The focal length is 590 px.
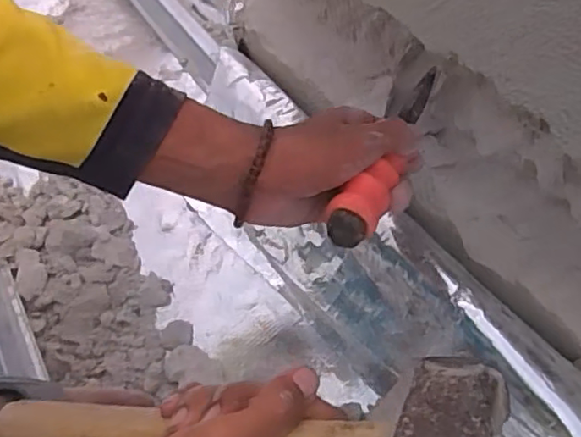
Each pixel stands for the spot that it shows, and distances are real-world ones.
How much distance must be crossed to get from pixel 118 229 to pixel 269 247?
169mm

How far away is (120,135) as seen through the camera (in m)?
0.34

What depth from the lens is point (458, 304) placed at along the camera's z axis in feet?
1.31

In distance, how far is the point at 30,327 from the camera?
55.7cm

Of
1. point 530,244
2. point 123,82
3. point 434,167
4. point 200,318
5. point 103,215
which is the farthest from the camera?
point 103,215

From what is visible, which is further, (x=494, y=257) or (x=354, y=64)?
(x=354, y=64)

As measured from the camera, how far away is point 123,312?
1.824 feet

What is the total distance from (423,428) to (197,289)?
335 millimetres

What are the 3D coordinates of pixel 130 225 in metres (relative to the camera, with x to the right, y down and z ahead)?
(-0.161, 0.007, 0.608)

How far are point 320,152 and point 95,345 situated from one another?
0.32 metres

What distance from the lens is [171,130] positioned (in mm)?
335

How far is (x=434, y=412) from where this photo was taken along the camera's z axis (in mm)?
255

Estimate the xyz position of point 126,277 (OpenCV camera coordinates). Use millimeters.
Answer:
(-156, 56, 574)

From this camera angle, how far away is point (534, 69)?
0.31 meters

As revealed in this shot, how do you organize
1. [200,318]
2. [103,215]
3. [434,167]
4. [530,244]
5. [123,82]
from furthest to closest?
[103,215] > [200,318] > [434,167] > [530,244] > [123,82]

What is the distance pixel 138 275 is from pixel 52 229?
0.11 m

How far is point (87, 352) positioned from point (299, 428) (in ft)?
1.04

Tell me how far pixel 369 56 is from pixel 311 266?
20.2 centimetres

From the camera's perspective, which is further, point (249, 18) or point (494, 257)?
point (249, 18)

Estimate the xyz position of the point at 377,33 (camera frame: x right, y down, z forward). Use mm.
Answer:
(79, -167, 524)

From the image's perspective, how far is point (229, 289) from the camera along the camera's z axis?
54.1cm

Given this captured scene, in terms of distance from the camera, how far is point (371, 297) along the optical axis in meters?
0.47

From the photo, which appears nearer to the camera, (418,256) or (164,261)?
(418,256)
